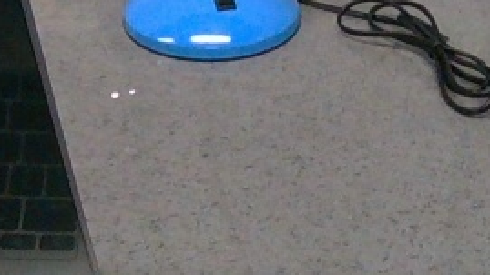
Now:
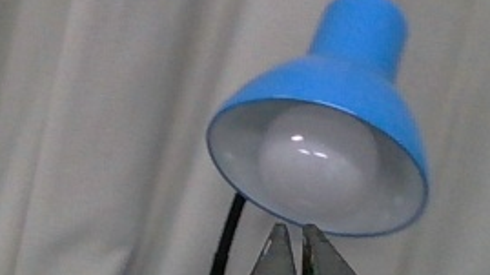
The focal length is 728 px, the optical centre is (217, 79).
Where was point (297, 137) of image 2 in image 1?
out of view
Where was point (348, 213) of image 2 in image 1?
out of view
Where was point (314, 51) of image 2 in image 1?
out of view
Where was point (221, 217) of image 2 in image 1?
out of view
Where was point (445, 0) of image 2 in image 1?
out of view
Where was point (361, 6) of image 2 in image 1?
out of view
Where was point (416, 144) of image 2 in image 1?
out of view
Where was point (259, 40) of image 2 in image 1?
out of view
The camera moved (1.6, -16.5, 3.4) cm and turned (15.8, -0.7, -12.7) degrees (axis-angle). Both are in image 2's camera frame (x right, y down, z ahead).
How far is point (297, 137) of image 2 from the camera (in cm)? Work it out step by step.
Same point in image 1: out of view, so can't triangulate
Depth by eye ≈ 36.7 cm
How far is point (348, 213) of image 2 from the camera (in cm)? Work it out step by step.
Same point in image 1: out of view, so can't triangulate
Depth by eye ≈ 39.8 cm
